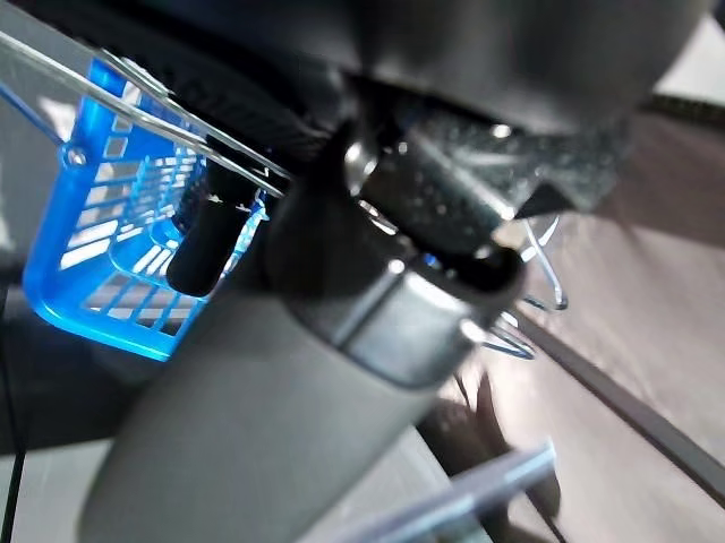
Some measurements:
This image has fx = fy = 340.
**Question:** The spot at (522, 311) vs the spot at (60, 189): how much deeper into the scene is the first? I need it in mm.
**Answer:** 651

**Question:** From the camera's point of view, which is nearer: the spot at (49, 303) or the spot at (546, 313)?
**Answer:** spot at (49, 303)

**Question:** how much farther is the spot at (453, 411) compared to the spot at (35, 204)
I need it in mm.
**Answer:** 522

**Question:** Checking: how far is the spot at (62, 319) from my camera right now? I need it in mm.
**Answer:** 228

